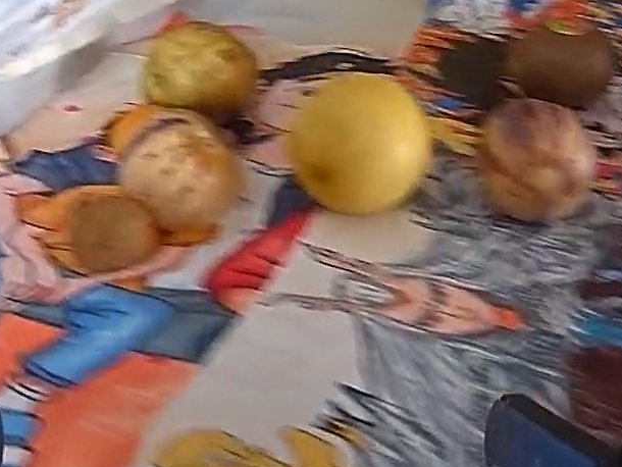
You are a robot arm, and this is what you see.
If the small brown kiwi seen at (116, 229) were nudged away from the picture's centre line, which way would it travel, left or right? Format: JSON
=> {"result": "left"}
Suppose someone mistakenly exchanged the positions of the speckled round fruit seen at (188, 173) and the dark kiwi seen at (560, 66). Would the dark kiwi seen at (560, 66) end up on the right or left of the speckled round fruit seen at (188, 173) from this camera's view? Format: JSON
=> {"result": "left"}
A graduated filter darkens the photo progressively toward its bottom edge. Which of the yellow fruit seen at (361, 143) or the dark kiwi seen at (560, 66) gets darkened more? Format: JSON
=> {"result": "the yellow fruit"}
If the yellow fruit seen at (361, 143) tows the brownish fruit seen at (534, 160) behind it, which way is the pair heading in the image, right or left? Format: JSON
=> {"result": "left"}
